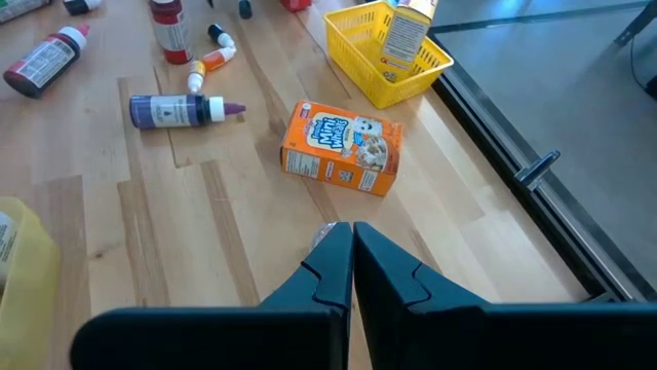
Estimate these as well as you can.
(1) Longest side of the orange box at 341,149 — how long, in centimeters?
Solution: Maybe 11.9 cm.
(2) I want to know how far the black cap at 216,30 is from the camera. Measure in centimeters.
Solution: The black cap at 216,30 sits about 45.5 cm away.
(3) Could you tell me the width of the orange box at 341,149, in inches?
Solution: It's about 3.2 in across.
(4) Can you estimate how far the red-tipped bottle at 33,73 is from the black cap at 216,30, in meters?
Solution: Close to 0.213 m.
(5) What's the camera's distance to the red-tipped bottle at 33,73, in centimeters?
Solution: 35.7 cm from the camera.
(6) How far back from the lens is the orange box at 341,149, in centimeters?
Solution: Its depth is about 34.4 cm.
